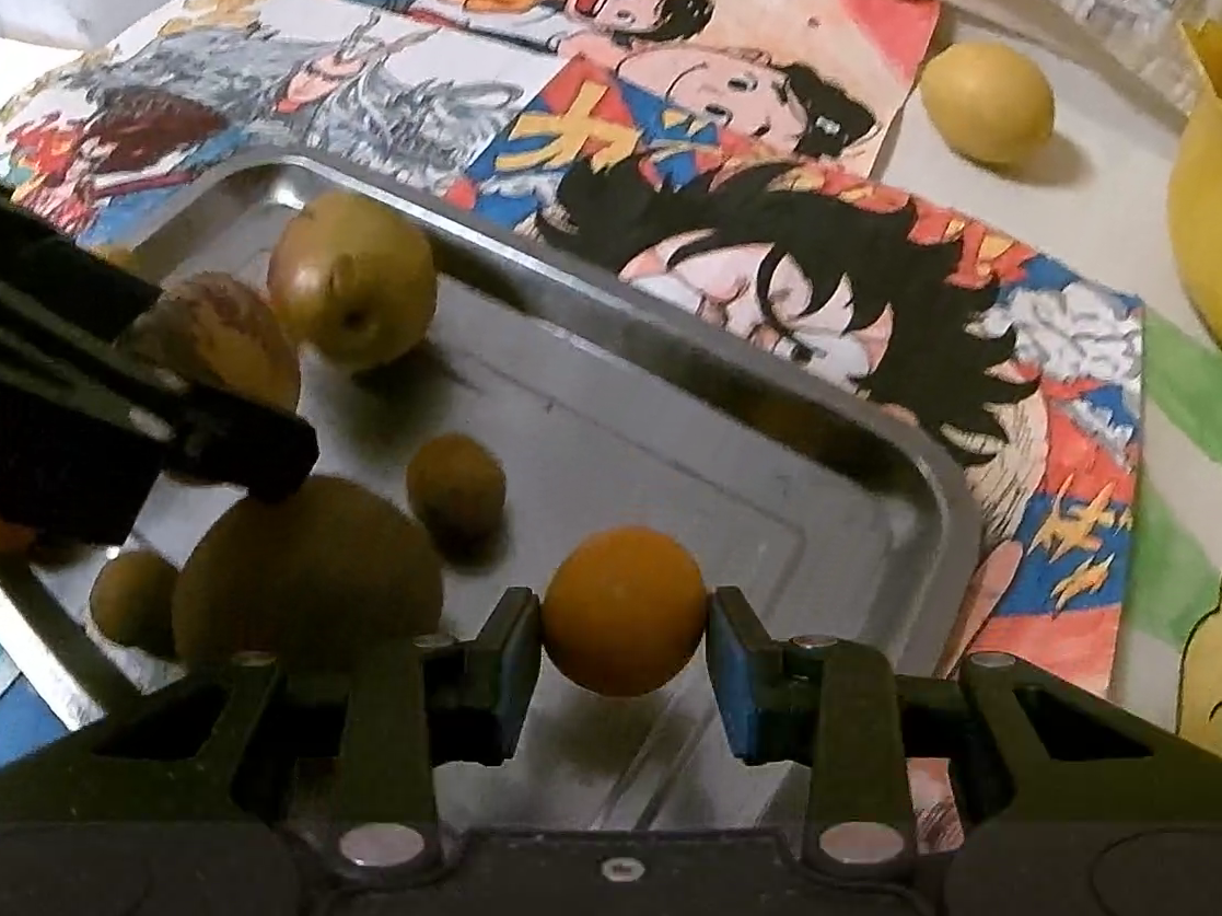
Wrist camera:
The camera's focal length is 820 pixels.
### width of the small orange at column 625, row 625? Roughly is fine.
3 cm

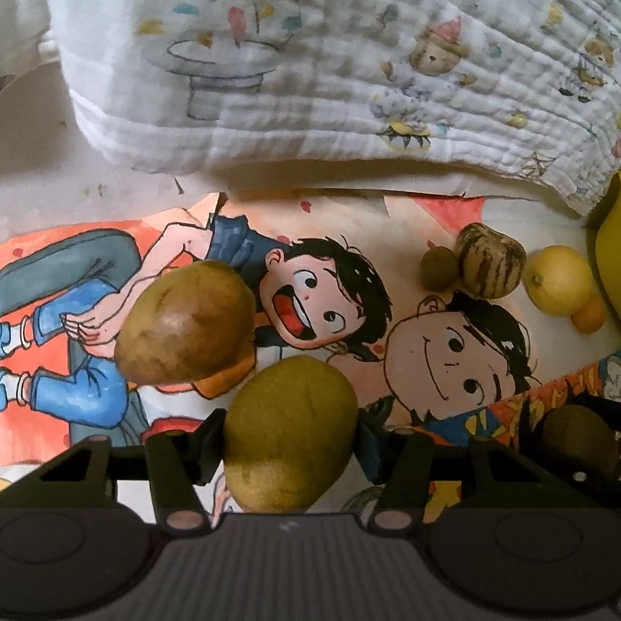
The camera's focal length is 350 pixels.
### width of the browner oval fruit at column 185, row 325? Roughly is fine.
5 cm

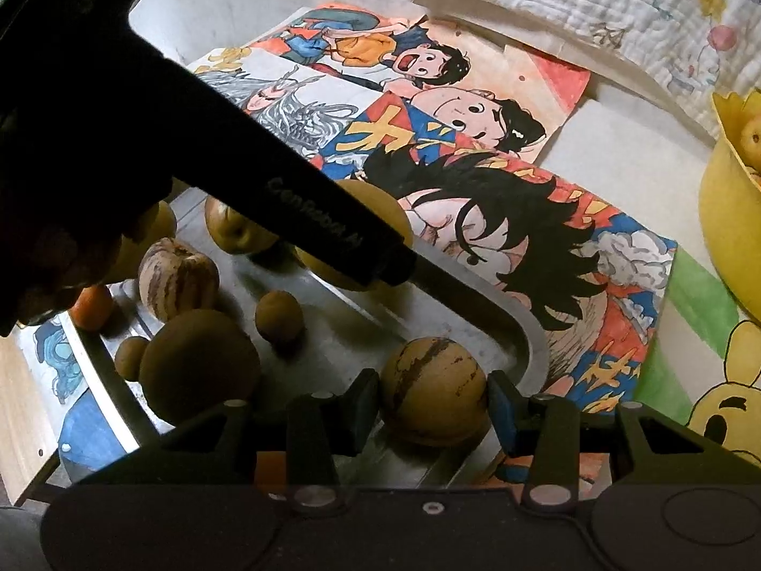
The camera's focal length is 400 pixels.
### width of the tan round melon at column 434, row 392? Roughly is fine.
3 cm

